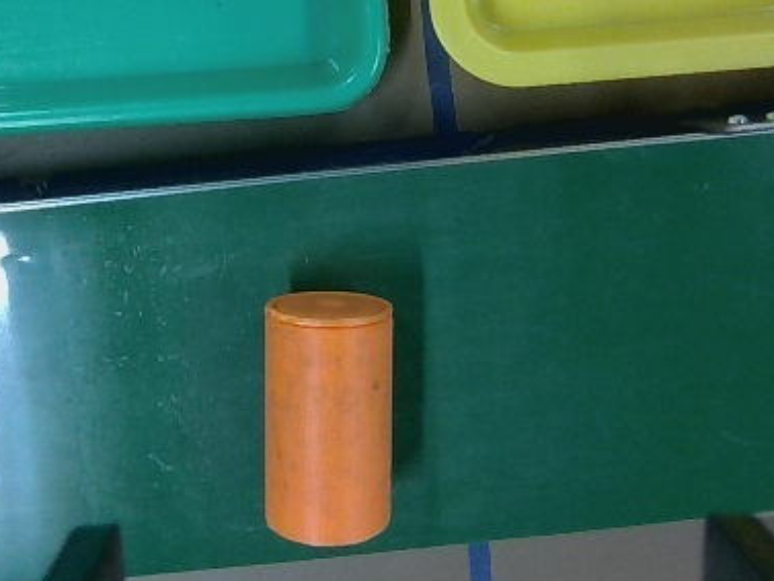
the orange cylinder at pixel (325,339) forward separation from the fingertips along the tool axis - 17.1 cm.
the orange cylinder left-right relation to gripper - Left.
